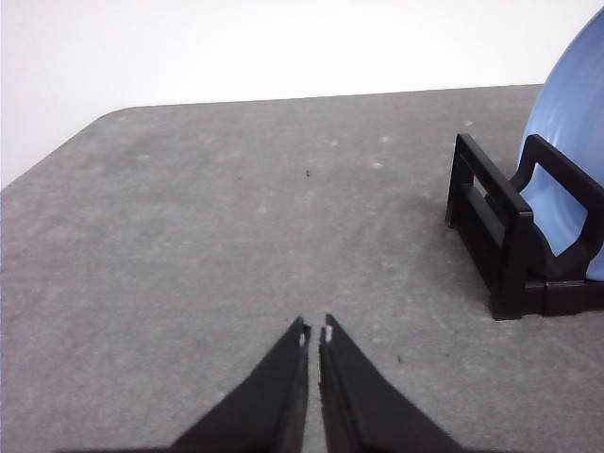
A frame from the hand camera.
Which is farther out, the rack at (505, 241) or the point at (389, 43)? the point at (389, 43)
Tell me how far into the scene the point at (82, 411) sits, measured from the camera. roughly 239 mm
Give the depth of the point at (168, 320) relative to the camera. roughly 295 mm
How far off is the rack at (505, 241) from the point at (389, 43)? roughly 500 mm
